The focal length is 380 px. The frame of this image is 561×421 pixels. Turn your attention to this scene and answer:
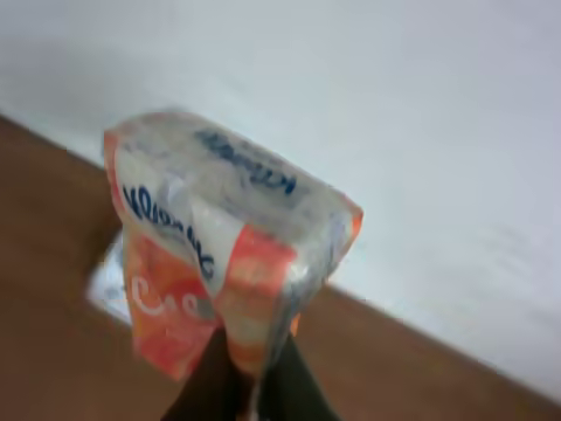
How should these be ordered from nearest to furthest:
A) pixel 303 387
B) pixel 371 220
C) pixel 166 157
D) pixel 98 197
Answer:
pixel 303 387, pixel 166 157, pixel 371 220, pixel 98 197

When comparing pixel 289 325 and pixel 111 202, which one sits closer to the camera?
pixel 289 325

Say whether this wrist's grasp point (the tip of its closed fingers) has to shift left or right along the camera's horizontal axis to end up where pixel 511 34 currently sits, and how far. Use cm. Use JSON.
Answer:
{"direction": "right", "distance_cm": 13.4}

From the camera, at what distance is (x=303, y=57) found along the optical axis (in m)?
0.261

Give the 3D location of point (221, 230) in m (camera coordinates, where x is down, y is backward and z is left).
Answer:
(0.004, -0.079, 0.012)

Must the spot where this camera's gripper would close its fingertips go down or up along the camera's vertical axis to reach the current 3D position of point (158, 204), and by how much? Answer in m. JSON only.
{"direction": "up", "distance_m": 0.036}

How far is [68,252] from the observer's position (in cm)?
37.3

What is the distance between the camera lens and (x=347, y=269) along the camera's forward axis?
0.455 meters

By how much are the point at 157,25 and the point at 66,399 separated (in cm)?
31.9

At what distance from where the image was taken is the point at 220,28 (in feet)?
0.855

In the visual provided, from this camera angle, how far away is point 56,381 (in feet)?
1.042

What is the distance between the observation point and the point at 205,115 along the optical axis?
1.076ft

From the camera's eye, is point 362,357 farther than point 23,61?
Yes

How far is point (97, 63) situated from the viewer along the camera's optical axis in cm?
31.6

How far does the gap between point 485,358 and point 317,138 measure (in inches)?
16.05

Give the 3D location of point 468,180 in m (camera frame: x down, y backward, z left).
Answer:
(-0.023, -0.304, -0.144)

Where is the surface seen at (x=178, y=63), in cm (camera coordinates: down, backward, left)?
(-11.6, -29.3, 8.1)

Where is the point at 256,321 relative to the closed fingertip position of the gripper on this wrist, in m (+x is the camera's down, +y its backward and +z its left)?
(-0.012, 0.017, -0.003)

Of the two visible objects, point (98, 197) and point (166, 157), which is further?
point (98, 197)

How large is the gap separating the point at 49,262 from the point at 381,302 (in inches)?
15.19

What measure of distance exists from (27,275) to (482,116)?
0.407 m

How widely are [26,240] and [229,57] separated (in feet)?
0.898

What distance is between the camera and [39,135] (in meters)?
0.419

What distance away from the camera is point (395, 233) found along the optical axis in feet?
1.241

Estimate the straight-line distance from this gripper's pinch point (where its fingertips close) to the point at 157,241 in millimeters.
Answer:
37

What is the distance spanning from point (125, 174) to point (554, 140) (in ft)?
0.901

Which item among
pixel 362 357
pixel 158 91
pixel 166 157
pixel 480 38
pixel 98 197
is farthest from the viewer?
pixel 362 357
